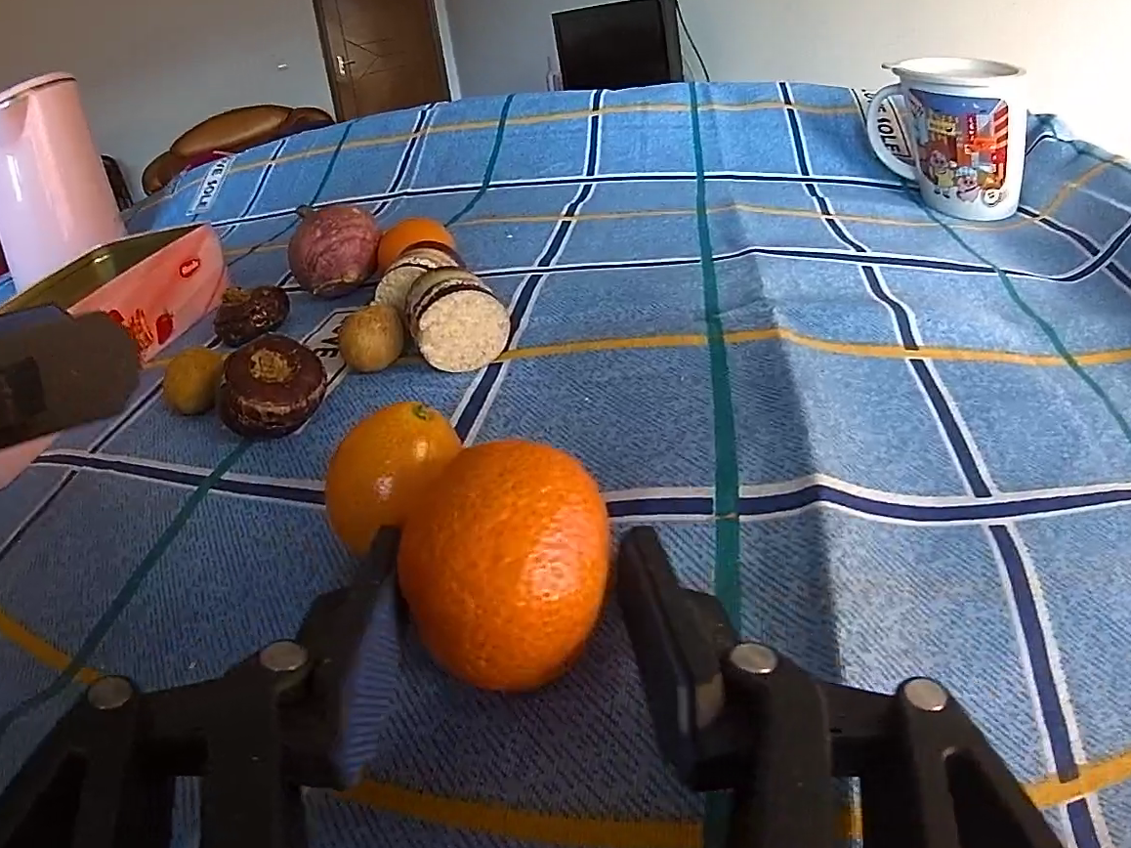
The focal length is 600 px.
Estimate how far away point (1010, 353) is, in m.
0.167
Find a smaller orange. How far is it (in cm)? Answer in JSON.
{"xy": [388, 471], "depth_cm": 12.3}
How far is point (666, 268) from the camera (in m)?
0.259
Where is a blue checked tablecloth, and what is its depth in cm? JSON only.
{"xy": [896, 455], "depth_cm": 14.0}
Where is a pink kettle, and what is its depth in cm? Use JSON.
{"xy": [42, 172], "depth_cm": 39.4}
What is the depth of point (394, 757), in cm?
9.6
